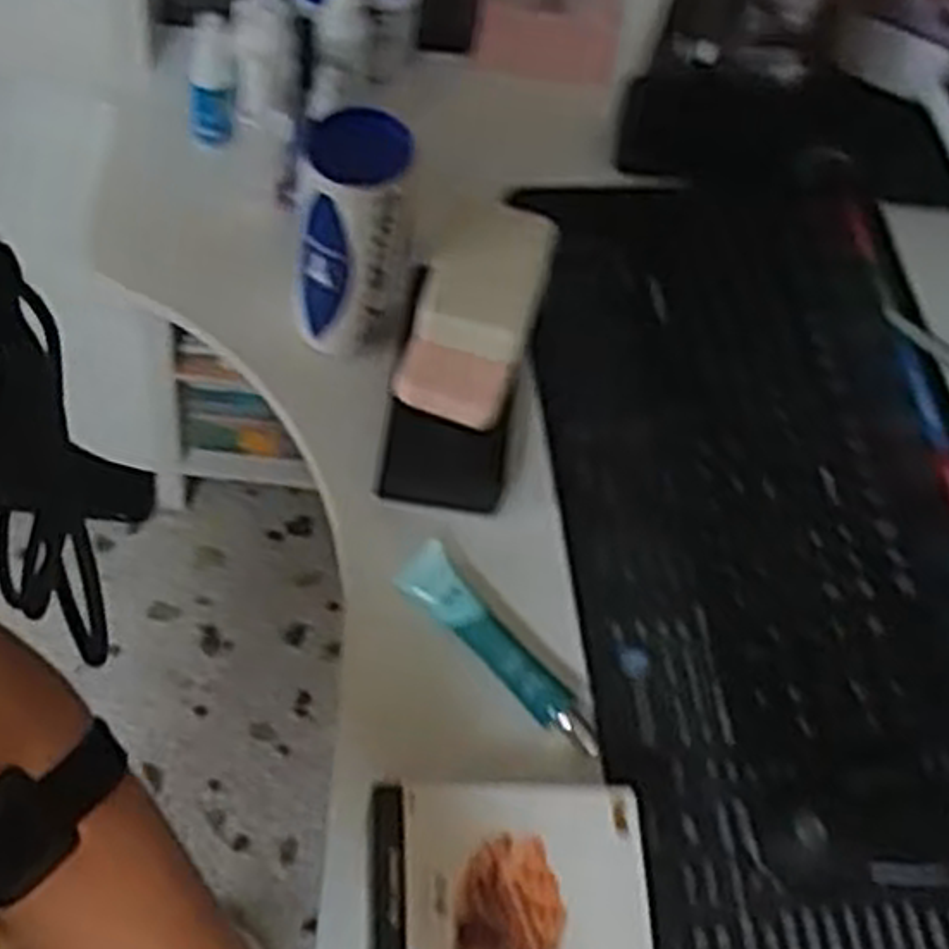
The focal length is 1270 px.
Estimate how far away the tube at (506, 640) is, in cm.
77.4
